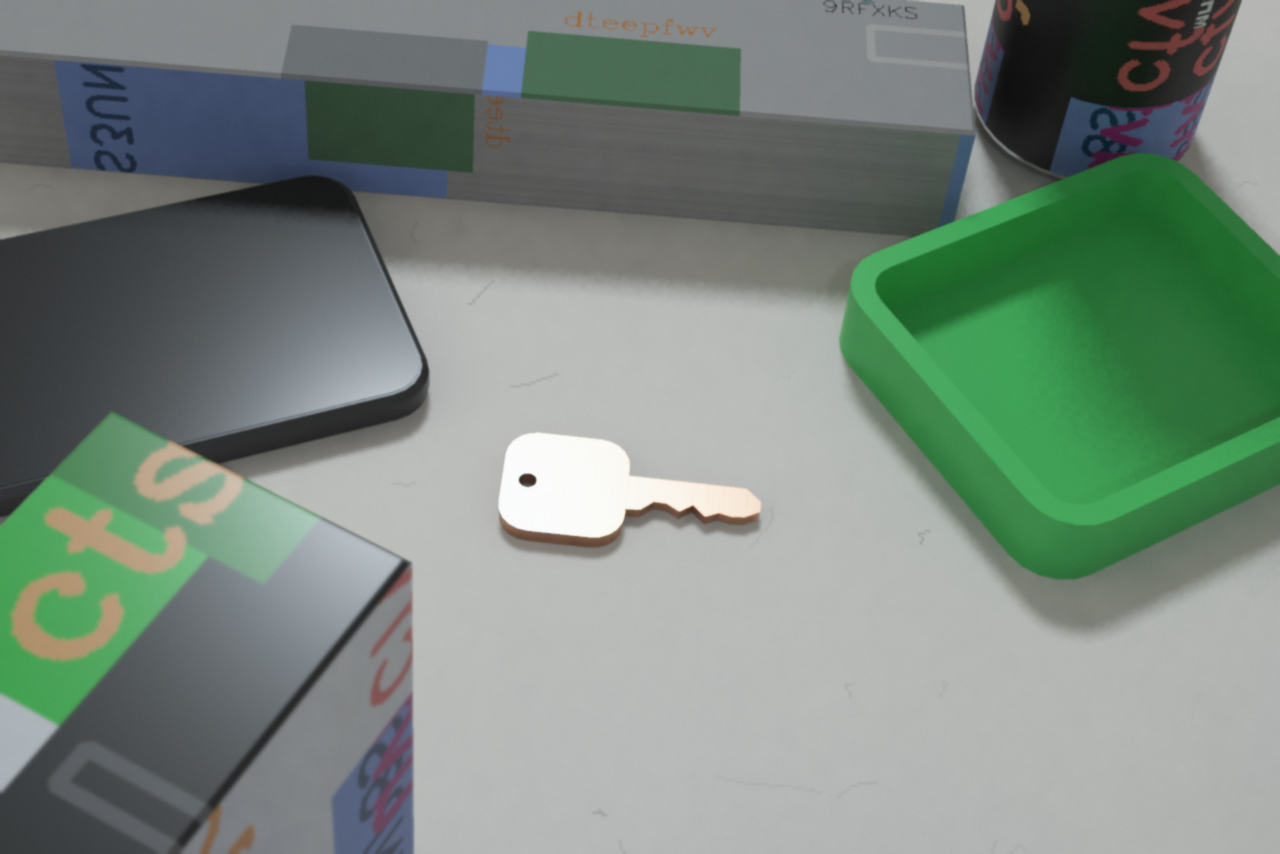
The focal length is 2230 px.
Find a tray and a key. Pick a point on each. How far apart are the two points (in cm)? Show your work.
Tray: pixel (1082, 360), depth: about 48.0 cm
Key: pixel (598, 493), depth: about 44.6 cm
Offset across the image: about 10.7 cm
Depth offset = 48.0 - 44.6 = 3.4 cm
Total distance = sqrt(offset across the image^2 + depth offset^2) = sqrt(10.7^2 + 3.4^2) = 11.2 cm
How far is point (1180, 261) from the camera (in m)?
0.502
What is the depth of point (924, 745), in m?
0.417
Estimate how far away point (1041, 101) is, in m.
0.504
